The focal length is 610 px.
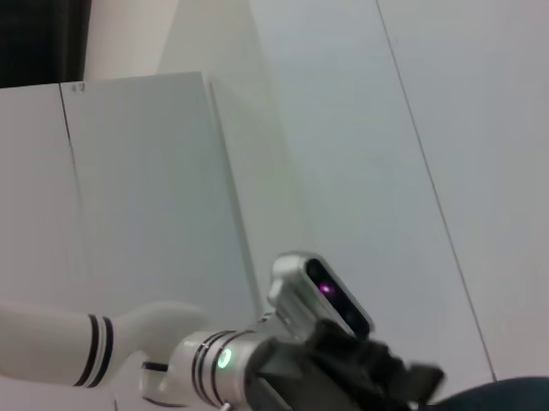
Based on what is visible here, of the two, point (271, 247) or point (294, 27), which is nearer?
point (294, 27)

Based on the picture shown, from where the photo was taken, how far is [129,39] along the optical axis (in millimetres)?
2240

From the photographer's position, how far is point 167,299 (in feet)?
4.527

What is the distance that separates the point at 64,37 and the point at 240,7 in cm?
225.9

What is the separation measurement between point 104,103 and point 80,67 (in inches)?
79.04

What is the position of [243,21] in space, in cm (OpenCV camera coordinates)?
(-6.1, -37.1, 122.8)

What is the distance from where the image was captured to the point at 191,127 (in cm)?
148.6

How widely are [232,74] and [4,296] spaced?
683 millimetres

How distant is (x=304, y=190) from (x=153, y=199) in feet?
1.587

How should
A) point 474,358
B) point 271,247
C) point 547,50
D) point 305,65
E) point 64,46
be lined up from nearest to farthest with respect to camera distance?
1. point 547,50
2. point 474,358
3. point 305,65
4. point 271,247
5. point 64,46

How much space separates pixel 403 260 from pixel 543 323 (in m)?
0.228

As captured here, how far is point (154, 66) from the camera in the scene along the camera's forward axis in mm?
1944

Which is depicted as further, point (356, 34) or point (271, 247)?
point (271, 247)

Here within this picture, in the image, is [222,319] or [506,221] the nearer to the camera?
[506,221]

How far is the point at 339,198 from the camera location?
3.148 ft

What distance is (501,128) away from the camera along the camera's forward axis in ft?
2.075

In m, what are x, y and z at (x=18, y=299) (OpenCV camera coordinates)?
(-0.547, 0.202, 1.341)

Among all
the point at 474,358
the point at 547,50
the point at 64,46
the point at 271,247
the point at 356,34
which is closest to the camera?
the point at 547,50

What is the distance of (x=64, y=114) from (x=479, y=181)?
107.2 centimetres

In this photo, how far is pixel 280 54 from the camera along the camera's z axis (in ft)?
3.569

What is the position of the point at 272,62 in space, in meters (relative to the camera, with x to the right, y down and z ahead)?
(-0.003, -0.265, 1.125)

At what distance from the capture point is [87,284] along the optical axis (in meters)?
1.366

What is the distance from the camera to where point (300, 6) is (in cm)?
99.3
